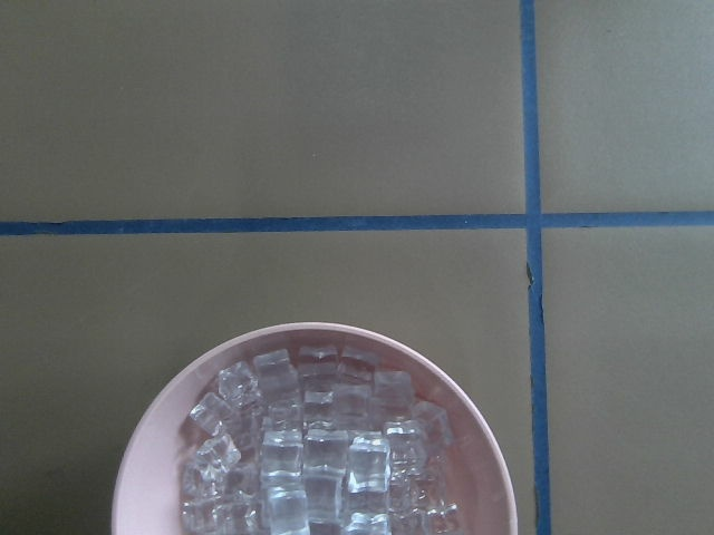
1. What's the minimum gripper opening that fits around the ice at (326, 446)?
2.5 cm
